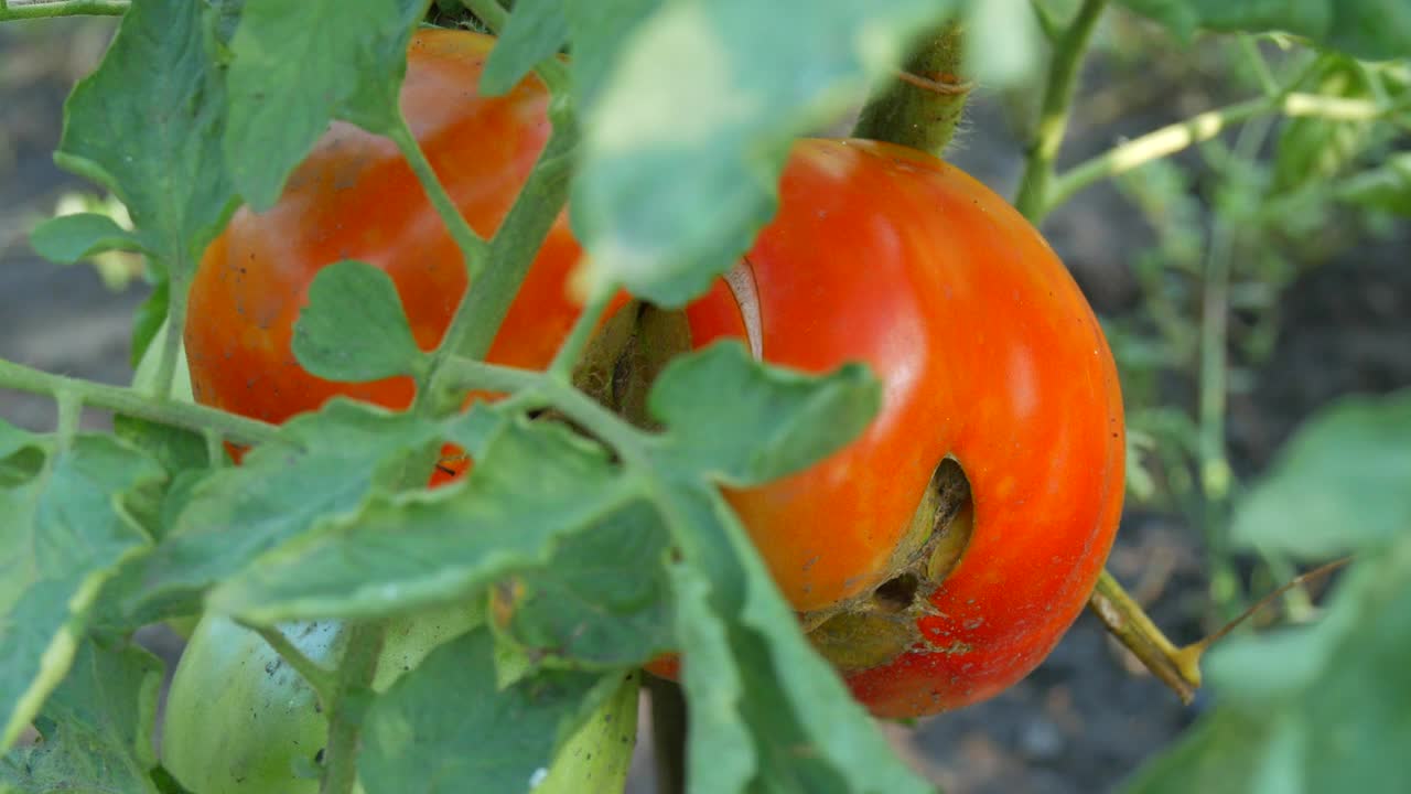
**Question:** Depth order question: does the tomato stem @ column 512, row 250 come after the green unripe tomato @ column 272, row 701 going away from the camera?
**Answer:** No

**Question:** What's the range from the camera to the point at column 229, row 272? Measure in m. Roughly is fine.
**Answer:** 0.31

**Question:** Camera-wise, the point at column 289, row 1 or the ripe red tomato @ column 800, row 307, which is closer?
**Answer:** point at column 289, row 1

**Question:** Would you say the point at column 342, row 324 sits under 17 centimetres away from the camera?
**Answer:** No

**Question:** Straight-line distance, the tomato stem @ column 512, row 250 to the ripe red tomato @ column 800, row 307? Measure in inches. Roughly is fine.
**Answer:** 2

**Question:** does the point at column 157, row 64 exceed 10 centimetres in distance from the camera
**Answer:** Yes

